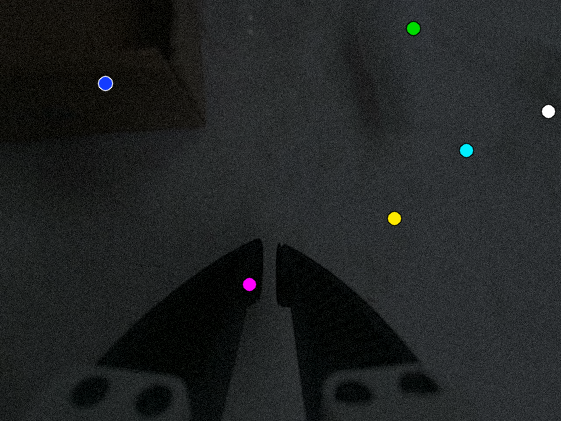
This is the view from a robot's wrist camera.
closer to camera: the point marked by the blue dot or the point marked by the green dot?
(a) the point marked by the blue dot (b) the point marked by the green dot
(a) the point marked by the blue dot
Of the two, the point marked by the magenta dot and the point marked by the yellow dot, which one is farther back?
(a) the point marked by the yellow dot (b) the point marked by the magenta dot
(a) the point marked by the yellow dot
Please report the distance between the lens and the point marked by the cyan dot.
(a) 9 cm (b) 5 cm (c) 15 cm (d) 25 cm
(c) 15 cm
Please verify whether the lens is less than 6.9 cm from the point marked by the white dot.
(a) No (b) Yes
(a) No
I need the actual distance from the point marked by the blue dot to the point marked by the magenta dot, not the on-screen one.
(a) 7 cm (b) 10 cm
(a) 7 cm
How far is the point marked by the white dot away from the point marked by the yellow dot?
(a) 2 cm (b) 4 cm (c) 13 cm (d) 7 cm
(d) 7 cm
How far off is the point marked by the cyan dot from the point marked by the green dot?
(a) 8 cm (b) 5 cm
(b) 5 cm
